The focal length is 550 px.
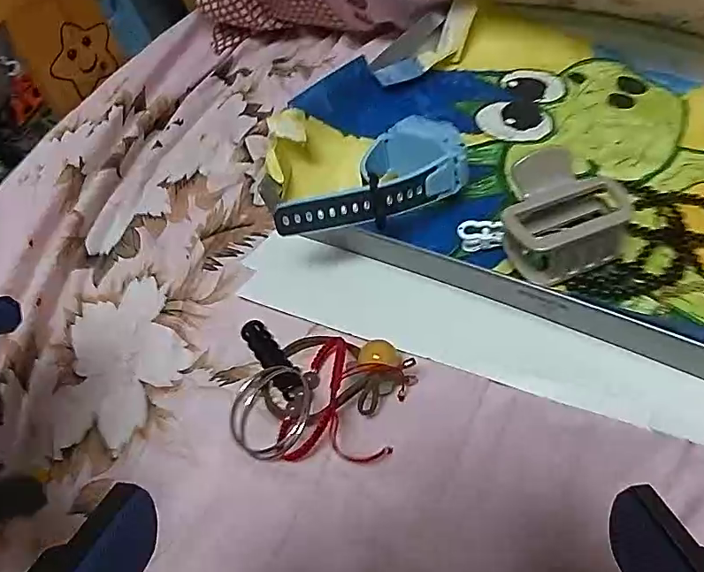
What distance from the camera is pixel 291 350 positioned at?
0.919 feet

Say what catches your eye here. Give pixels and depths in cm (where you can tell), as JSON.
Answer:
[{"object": "grey tray", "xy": [611, 326], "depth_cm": 21.4}, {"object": "beige buckle-like clasp", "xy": [563, 232], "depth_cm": 22.9}, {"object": "black bead string", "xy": [667, 240]}, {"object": "blue watch", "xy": [394, 176], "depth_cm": 29.0}, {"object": "amber bead", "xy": [378, 354], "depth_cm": 24.2}]

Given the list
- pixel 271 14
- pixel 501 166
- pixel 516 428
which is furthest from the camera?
pixel 271 14

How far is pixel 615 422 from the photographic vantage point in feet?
0.676

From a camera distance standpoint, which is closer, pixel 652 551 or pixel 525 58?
pixel 652 551

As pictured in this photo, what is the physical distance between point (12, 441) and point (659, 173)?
1.425ft

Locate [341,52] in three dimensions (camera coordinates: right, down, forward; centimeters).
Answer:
(-1.2, -21.8, 47.7)

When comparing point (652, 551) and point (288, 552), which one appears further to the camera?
point (288, 552)

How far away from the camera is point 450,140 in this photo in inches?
11.30

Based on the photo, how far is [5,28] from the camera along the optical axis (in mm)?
454

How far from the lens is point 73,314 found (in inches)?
13.61

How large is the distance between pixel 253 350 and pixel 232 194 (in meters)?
0.122

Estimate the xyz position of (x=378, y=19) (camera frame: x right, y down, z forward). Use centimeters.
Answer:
(2.0, -22.9, 42.8)

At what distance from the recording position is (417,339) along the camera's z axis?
0.863ft

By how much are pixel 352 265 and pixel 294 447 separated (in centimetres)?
11.2

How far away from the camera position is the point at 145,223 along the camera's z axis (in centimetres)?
38.5

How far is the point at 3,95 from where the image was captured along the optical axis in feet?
5.841

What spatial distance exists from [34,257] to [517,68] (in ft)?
1.321
